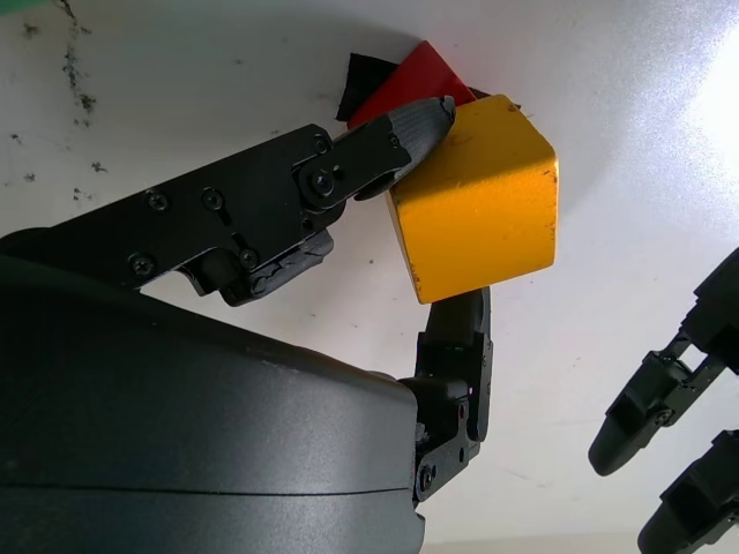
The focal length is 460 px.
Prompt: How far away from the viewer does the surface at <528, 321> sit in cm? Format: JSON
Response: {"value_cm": 33}

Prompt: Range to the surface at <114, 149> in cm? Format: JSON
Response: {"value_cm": 20}

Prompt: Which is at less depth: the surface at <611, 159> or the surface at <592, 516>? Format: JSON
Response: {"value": "surface at <611, 159>"}

